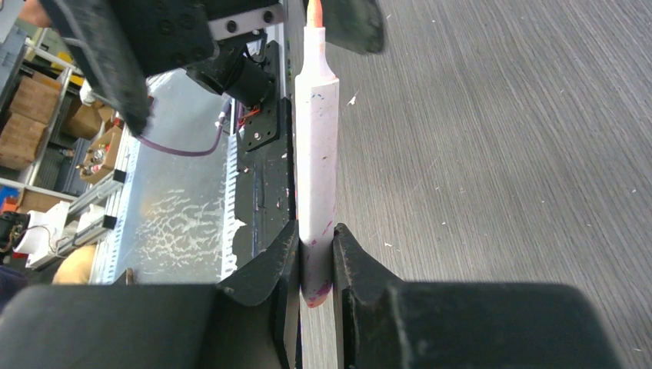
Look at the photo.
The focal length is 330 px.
Q: From point [424, 194], how far is point [38, 89] (cm)? A rough figure will do. Just the number.
A: 426
Q: Estimate the real-world distance between point [91, 277] and point [327, 138]. I need it in cm. A rough figure will do. Just the number.
A: 84
Q: Between point [424, 194] and point [38, 89], which is nearer the lens?
A: point [424, 194]
Q: Could you tell me how far apart point [239, 287] and point [527, 128] really are (cm)? A rough figure will do. Just the number.
A: 29
Q: Estimate depth: point [239, 287]. I need it in cm. A rough figure will do. Just the number.
A: 8
Q: Compared to point [527, 128], how much farther from the lens is point [91, 277] (cm)? A rough figure will do. Just the number.
A: 45
Q: Where along the depth axis is point [327, 138], counting from the camera (cm)? A rough figure will do. Just the number.
A: 9
